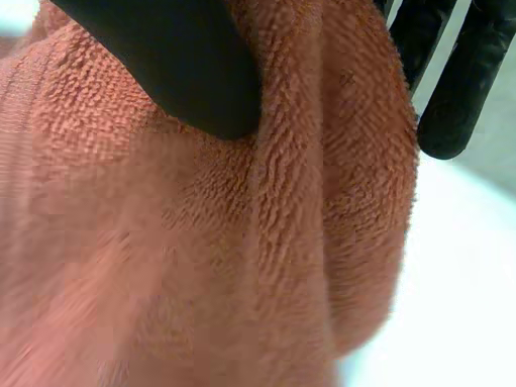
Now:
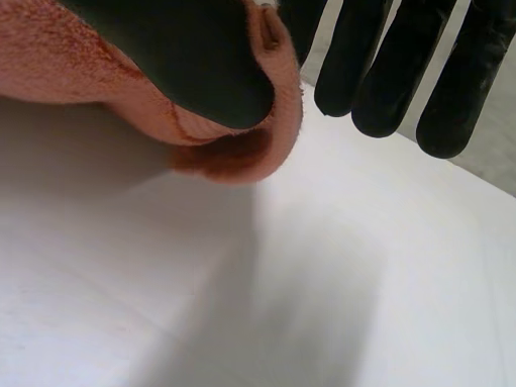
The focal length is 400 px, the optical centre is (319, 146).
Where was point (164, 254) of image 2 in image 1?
out of view
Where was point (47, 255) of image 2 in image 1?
out of view
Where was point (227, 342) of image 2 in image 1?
out of view
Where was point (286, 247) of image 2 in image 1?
out of view
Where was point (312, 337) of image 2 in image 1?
out of view
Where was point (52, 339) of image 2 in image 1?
out of view
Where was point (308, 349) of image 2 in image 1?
out of view
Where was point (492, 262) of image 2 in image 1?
out of view
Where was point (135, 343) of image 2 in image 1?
out of view
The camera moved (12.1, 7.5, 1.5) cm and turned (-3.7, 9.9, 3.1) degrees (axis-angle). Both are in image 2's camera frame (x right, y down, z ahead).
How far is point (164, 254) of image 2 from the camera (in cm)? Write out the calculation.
Same point in image 1: out of view, so can't triangulate
Estimated depth ≈ 23.9 cm
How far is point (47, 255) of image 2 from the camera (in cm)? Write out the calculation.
Same point in image 1: out of view, so can't triangulate
Estimated depth ≈ 20.5 cm
